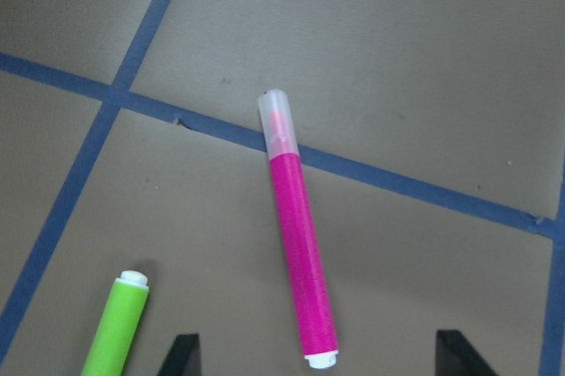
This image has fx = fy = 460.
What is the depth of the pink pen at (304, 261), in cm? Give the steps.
Real span ≈ 13.5 cm
Endpoints: (274, 90), (323, 368)
Apparent span = √((323 - 274)² + (368 - 90)²) = 282 px
Distance from the camera = focal length · real span / apparent span = 460 · 13.5 / 282 = 22.0 cm
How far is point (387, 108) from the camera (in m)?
0.25
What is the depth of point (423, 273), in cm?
22.3
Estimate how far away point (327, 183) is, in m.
0.24
